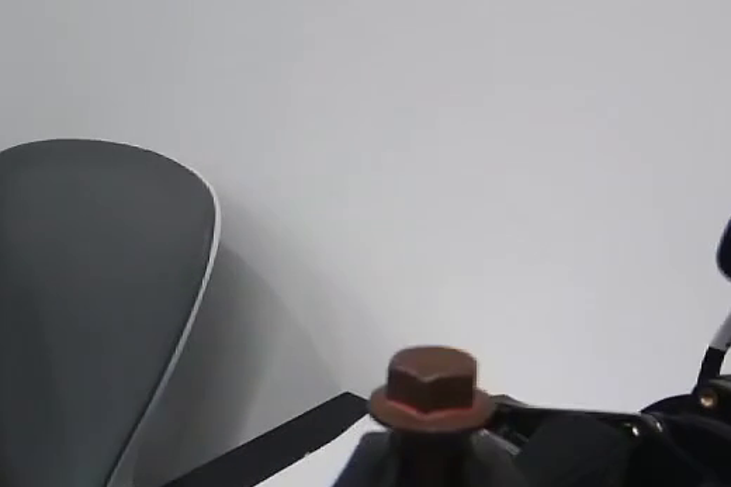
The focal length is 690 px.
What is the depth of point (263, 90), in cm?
86.4
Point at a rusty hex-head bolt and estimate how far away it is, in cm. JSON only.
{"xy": [430, 394], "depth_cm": 10.0}
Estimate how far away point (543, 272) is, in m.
0.742
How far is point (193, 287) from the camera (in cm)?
74.3
